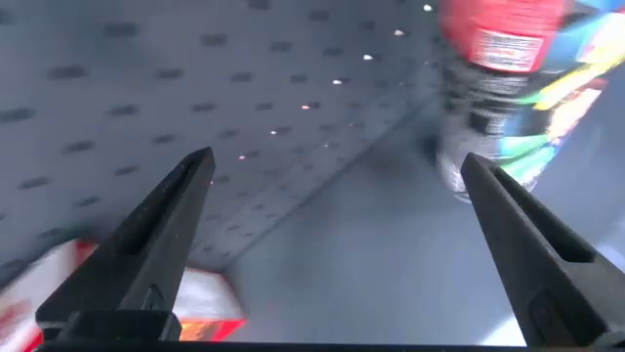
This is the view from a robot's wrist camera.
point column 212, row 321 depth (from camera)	9 in
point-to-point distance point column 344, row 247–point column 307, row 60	6 in
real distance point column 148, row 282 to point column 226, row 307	7 in
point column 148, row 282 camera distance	3 in
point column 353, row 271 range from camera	9 in
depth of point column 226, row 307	9 in
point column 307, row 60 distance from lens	7 in
